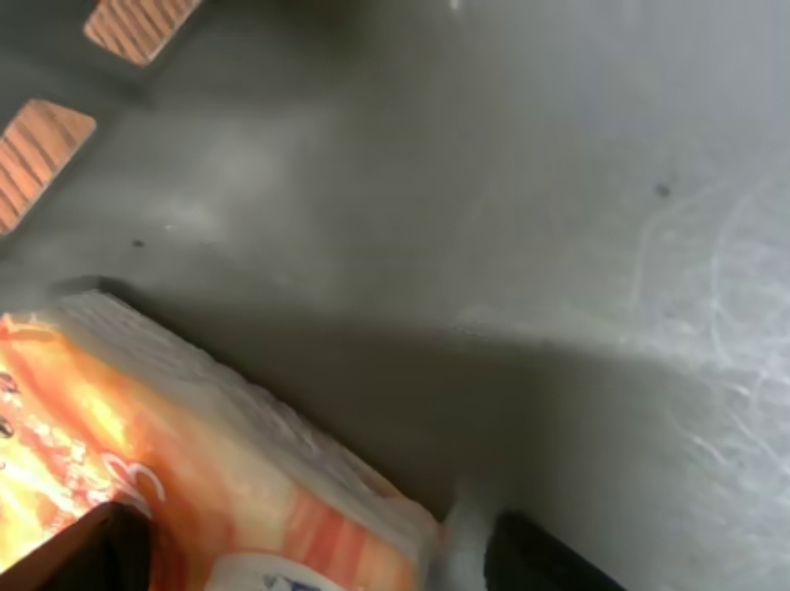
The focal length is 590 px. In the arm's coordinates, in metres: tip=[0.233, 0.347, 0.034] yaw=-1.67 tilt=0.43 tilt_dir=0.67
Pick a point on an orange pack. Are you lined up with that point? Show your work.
Orange pack: pixel (111, 417)
Spot straight below the gripper: (308, 538)
Offset right in the image ~ -0.023 m
Offset up in the image ~ 0.023 m
Image right, in the arm's axes = (cos(yaw), sin(yaw)) = (cos(-1.67), sin(-1.67)) = (-0.099, -0.995)
Image up, in the arm's axes = (-sin(yaw), cos(yaw)) = (0.995, -0.099)
Move = offset right * image right + offset up * image up = -0.023 * (-0.099, -0.995) + 0.023 * (0.995, -0.099) = (0.025, 0.021) m
New position = tip + move = (0.233, 0.347) + (0.025, 0.021) = (0.258, 0.368) m
Length of the move = sqrt(0.025**2 + 0.021**2) = 0.033 m
Lined up (within 0.02 m)? 0.033 >= 0.02, so no
